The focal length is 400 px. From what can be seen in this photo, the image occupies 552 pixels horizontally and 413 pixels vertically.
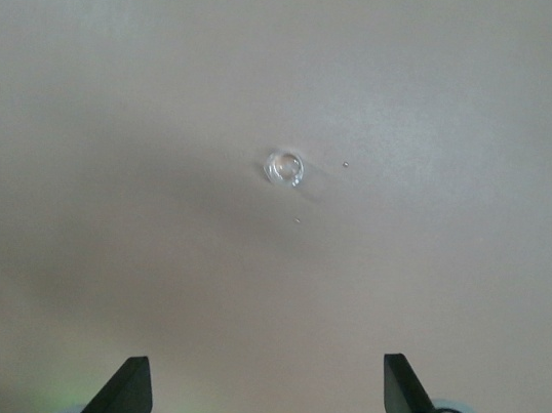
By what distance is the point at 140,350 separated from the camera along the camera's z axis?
0.67 m

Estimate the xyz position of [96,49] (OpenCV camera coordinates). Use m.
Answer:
(-0.265, -0.232, 0.602)

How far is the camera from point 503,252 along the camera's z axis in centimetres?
59.1

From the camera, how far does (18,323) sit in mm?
689

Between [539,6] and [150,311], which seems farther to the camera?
[150,311]

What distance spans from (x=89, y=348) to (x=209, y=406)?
0.23 metres

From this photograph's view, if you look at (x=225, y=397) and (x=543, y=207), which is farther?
(x=225, y=397)

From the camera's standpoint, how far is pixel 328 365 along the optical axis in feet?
2.12

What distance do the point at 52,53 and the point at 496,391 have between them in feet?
2.88

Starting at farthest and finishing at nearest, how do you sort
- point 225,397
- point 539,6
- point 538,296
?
point 225,397 > point 538,296 > point 539,6

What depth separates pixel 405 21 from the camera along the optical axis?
1.815 feet

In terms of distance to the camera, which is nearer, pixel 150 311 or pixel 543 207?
pixel 543 207

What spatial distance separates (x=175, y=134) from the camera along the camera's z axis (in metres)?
0.61

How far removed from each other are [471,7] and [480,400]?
1.997 ft

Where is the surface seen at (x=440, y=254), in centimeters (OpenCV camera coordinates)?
(25.5, 7.5, 60.0)

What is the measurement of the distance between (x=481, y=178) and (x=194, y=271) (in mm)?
465

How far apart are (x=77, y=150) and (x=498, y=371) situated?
758mm

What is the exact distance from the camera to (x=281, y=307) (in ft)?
2.09

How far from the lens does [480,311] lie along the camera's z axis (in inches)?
23.91

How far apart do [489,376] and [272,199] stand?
458 millimetres

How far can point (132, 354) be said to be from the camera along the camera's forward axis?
2.219ft

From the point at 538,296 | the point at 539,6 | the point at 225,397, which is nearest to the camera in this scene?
the point at 539,6

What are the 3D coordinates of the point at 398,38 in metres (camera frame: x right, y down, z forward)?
(0.174, -0.238, 0.558)
